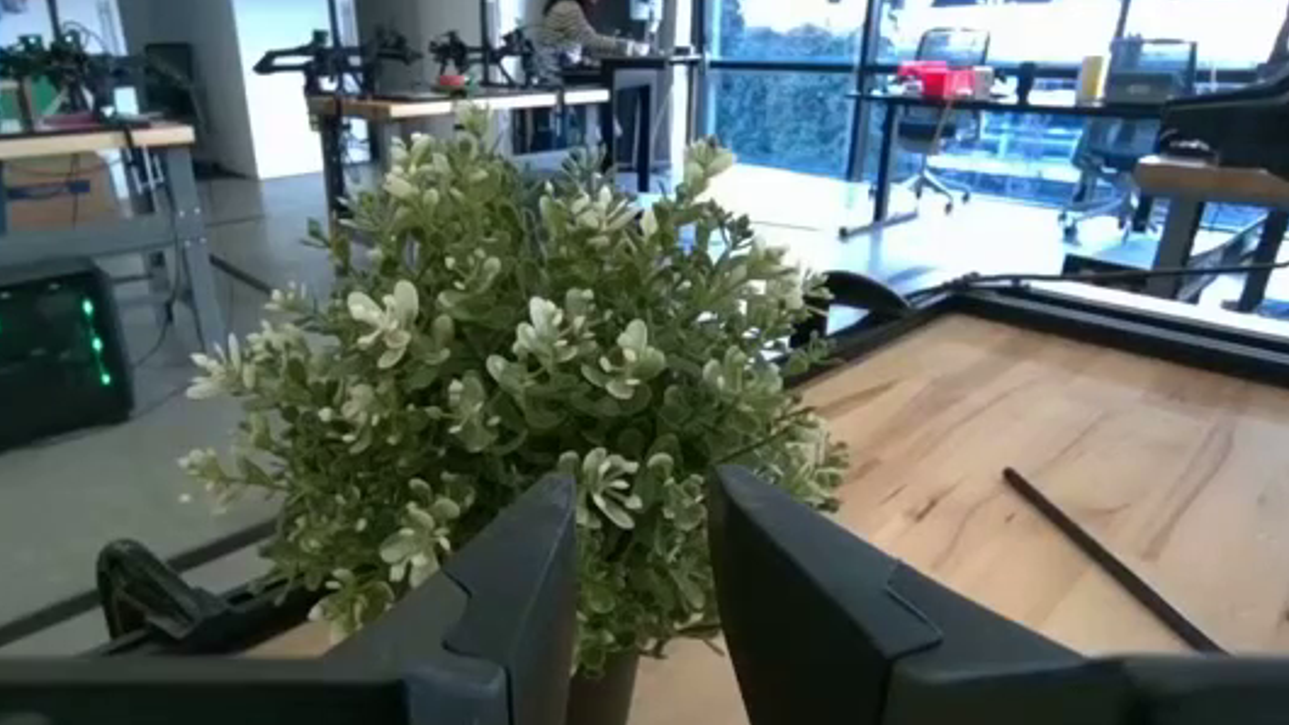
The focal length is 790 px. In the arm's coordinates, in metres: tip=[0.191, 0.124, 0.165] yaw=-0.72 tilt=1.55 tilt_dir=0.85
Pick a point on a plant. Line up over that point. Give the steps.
Plant: pixel (553, 329)
Going straight down, the gripper lands: below the image
Offset right in the image ≈ -0.013 m
Offset up in the image ≈ 0.076 m
Image right, in the arm's axes = (cos(yaw), sin(yaw)) = (cos(-0.72), sin(-0.72)) = (0.752, -0.659)
Image up, in the arm's axes = (-sin(yaw), cos(yaw)) = (0.659, 0.752)
Move = offset right × image right + offset up × image up = -0.013 × (0.752, -0.659) + 0.076 × (0.659, 0.752) = (0.040, 0.066) m
Target = tip + move = (0.191, 0.124) + (0.040, 0.066) = (0.231, 0.190) m
Distance to move = √(0.040² + 0.066²) = 0.077 m
Lined up before the move (within 0.02 m)? 0.077 ≥ 0.02, so no
